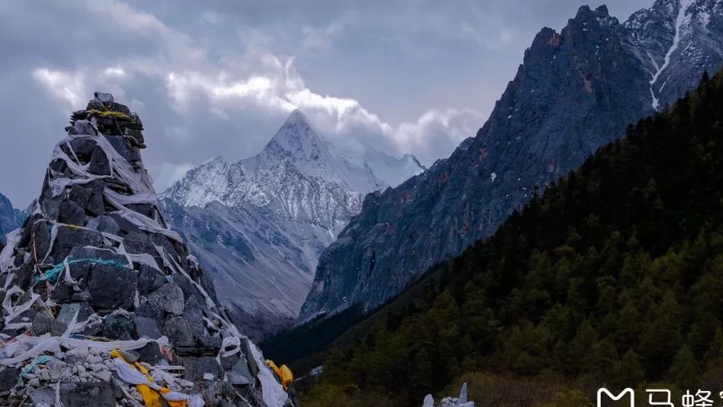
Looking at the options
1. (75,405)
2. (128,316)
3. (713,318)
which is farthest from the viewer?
(713,318)

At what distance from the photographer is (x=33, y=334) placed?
21.2 metres

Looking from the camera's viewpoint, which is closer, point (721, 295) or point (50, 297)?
point (50, 297)

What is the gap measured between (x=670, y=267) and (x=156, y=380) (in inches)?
1924

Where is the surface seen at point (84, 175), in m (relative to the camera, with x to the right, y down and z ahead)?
(-10.31, -1.05, 26.94)

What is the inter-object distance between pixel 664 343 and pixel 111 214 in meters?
39.0

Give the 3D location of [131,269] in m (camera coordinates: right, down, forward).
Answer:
(-7.44, 2.13, 23.50)

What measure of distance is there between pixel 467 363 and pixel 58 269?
3807 cm

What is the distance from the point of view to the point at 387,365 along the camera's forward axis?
57594mm

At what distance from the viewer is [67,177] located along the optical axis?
26.9 metres

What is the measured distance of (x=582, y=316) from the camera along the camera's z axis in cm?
5760

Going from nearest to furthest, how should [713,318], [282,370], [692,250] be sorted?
[282,370]
[713,318]
[692,250]

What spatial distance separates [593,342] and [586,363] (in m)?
1.60

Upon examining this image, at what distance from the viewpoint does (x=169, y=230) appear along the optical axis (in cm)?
2736

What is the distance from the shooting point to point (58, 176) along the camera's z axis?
27.1 meters

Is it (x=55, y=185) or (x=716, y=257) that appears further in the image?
(x=716, y=257)

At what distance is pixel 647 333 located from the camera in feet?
166

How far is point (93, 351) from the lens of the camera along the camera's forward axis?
20547 millimetres

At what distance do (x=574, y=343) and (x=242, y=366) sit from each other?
34.2 metres

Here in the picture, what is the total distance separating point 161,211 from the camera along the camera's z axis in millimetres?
29490

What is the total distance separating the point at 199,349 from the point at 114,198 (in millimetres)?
7175

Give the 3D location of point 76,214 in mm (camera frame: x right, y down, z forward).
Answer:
(-9976, 375, 25359)

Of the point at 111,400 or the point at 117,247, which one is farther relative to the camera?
the point at 117,247
